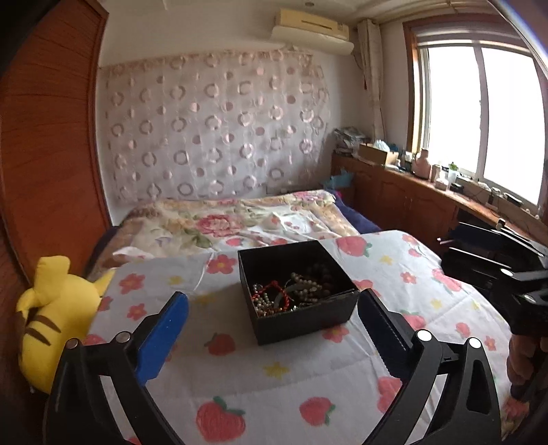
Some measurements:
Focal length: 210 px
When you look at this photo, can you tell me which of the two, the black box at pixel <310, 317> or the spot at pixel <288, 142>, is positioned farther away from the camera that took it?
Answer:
That would be the spot at pixel <288, 142>.
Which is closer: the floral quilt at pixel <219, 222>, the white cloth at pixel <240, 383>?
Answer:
I'd say the white cloth.
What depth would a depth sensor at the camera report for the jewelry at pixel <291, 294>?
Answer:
Approximately 11.2 inches.
